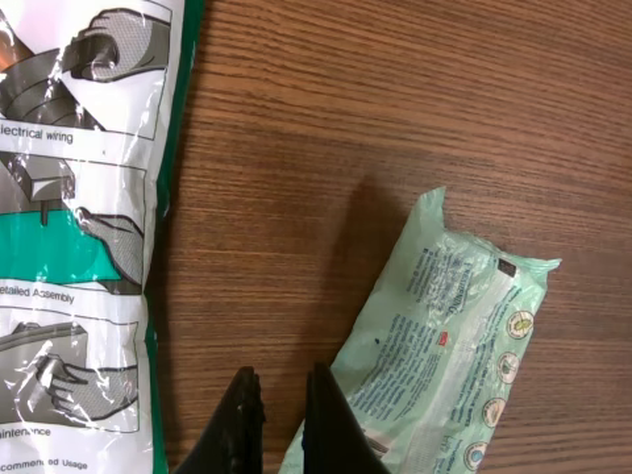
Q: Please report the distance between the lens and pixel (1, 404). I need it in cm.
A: 12.5 centimetres
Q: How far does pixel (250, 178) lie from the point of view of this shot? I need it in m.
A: 0.153 metres
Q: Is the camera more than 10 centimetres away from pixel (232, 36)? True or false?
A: True
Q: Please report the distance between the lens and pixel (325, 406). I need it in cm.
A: 7.4 centimetres
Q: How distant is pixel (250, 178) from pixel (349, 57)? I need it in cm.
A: 5.8 centimetres
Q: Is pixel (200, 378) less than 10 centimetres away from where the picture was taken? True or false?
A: False
